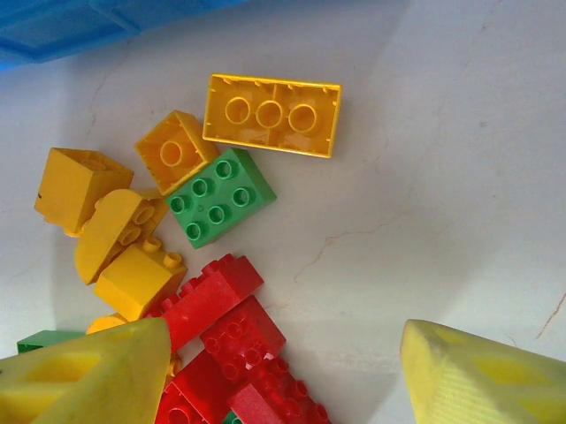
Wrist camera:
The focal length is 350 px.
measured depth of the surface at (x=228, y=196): 0.172 m
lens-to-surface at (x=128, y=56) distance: 0.204 m
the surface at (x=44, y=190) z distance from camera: 0.192 m
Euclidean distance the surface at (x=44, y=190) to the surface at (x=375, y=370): 0.204 m
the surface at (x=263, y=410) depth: 0.165 m
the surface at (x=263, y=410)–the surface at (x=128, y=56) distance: 0.208 m
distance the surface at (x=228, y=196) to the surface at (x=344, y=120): 0.068 m
